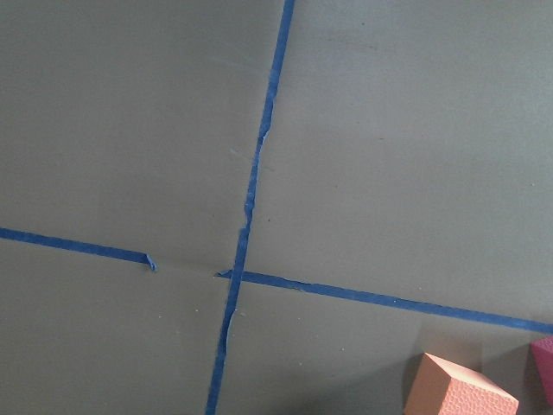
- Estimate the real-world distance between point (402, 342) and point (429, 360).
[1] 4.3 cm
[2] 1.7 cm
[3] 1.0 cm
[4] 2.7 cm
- 4
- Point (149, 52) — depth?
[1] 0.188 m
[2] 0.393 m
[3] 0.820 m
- 2
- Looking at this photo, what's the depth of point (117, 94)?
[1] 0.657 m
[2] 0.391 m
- 2
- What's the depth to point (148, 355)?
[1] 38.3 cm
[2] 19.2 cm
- 1
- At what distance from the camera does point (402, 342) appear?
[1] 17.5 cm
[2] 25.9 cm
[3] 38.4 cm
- 3
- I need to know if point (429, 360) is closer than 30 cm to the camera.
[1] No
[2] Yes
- 1
